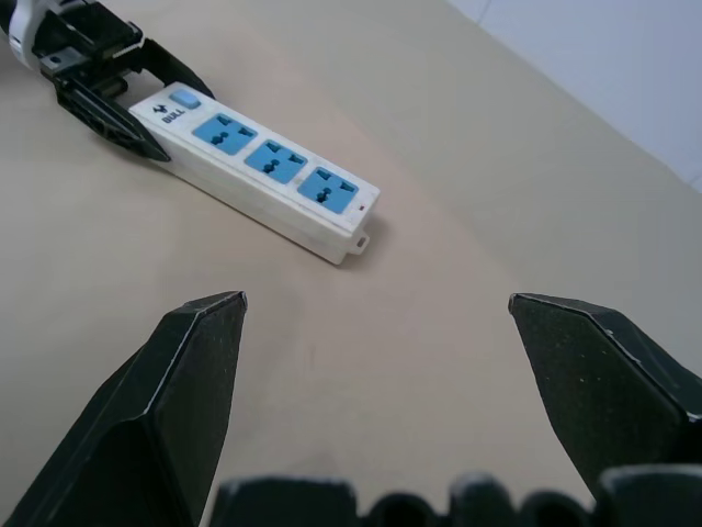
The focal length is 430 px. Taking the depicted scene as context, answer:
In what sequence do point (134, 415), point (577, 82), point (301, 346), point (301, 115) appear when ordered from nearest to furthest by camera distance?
1. point (134, 415)
2. point (301, 346)
3. point (301, 115)
4. point (577, 82)

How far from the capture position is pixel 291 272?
0.283 metres

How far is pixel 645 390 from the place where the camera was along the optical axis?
0.062 meters

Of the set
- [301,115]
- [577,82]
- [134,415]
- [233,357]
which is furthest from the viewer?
[577,82]

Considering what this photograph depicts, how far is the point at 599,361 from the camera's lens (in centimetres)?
7.1

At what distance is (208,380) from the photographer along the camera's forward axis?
0.077 metres

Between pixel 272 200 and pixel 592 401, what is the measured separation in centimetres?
22.5

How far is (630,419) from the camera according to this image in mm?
64

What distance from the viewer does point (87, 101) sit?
10.42 inches

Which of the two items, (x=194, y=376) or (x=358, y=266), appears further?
(x=358, y=266)

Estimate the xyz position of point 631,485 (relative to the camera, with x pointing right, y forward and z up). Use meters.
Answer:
(0.033, 0.049, -0.026)

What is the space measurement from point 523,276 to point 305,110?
22.8 cm

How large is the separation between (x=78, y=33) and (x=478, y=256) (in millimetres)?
314

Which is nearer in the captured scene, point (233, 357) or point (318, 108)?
point (233, 357)

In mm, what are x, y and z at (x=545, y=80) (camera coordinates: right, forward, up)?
(250, 534, 227)

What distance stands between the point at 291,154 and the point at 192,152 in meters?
0.063

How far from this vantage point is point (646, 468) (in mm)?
62

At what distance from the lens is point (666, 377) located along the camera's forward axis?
6.2 centimetres

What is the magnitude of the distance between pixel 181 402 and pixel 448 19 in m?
0.661

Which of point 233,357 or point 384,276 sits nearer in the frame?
point 233,357

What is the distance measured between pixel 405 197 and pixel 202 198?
6.18 inches

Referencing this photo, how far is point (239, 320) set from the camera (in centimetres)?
10.2

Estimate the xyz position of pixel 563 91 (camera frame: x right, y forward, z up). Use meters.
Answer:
(0.271, 0.532, 0.212)
